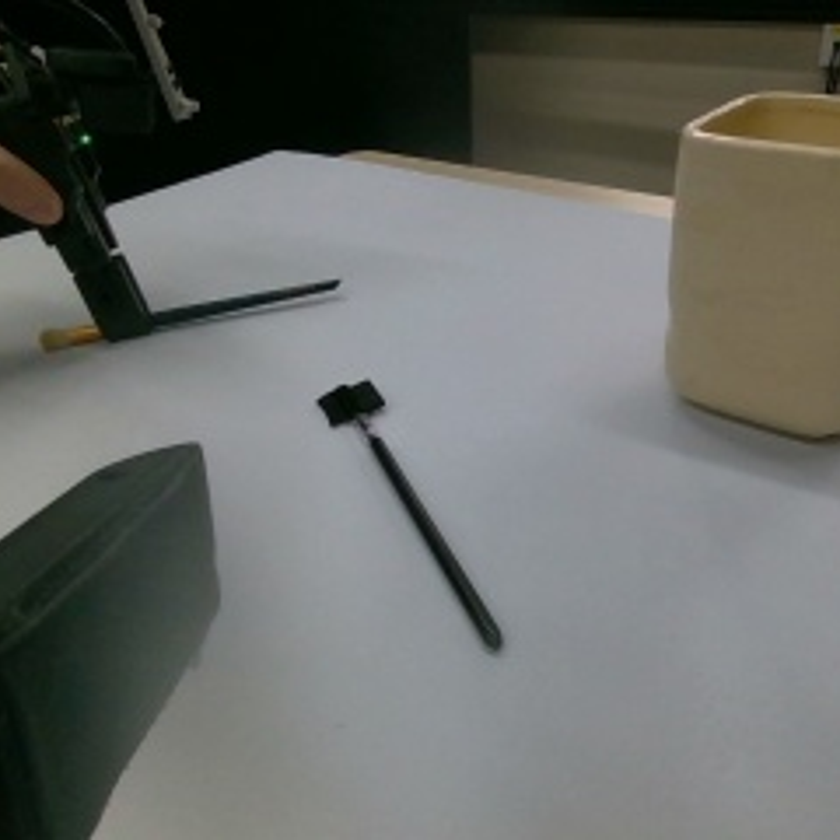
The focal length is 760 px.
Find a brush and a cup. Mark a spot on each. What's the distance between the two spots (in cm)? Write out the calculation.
Brush: pixel (407, 505), depth: about 27.0 cm
Cup: pixel (806, 264), depth: about 25.2 cm
Gap in the image plane: about 15.8 cm
Depth gap = 27.0 - 25.2 = 1.8 cm
Distance = sqrt(gap in the image plane^2 + depth gap^2) = sqrt(15.8^2 + 1.8^2) = 15.9 cm
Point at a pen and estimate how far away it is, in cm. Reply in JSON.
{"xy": [239, 302], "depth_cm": 41.6}
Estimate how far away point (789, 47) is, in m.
1.378
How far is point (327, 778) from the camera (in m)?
0.188
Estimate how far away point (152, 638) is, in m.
0.072
